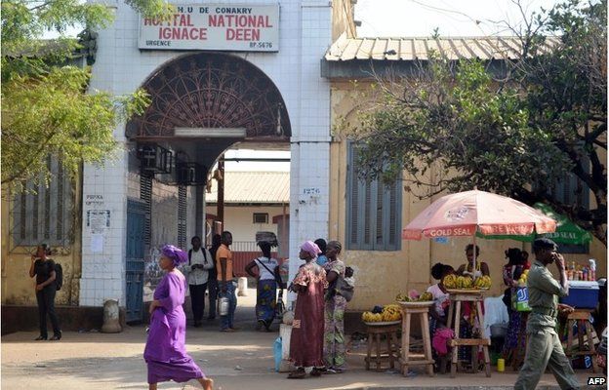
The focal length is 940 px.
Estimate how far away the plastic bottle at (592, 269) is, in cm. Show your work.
Edge pixels: (591, 258), (595, 280)
Physical size ~ 28.6 cm
Size in the image = sqrt((595 - 591)**2 + (280 - 258)**2) = 22 px
Distance from the camera = focal length * physical size / size in the image = 940 * 28.6 / 22 = 1222.0 cm
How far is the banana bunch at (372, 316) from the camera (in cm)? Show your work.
Edge pixels: (361, 317), (383, 317)
Physical size ~ 28.0 cm
Size in the image = 383 - 361 = 22 px
Distance from the camera = focal length * physical size / size in the image = 940 * 28.0 / 22 = 1196.4 cm
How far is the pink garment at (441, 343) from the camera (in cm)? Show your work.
Edge pixels: (446, 327), (438, 356)
Physical size ~ 38.1 cm
Size in the image = sqrt((446 - 438)**2 + (356 - 327)**2) = 30 px
Distance from the camera = focal length * physical size / size in the image = 940 * 38.1 / 30 = 1193.8 cm
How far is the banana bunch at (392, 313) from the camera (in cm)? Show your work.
Edge pixels: (381, 312), (401, 312)
Physical size ~ 26.9 cm
Size in the image = 401 - 381 = 20 px
Distance from the camera = focal length * physical size / size in the image = 940 * 26.9 / 20 = 1264.3 cm
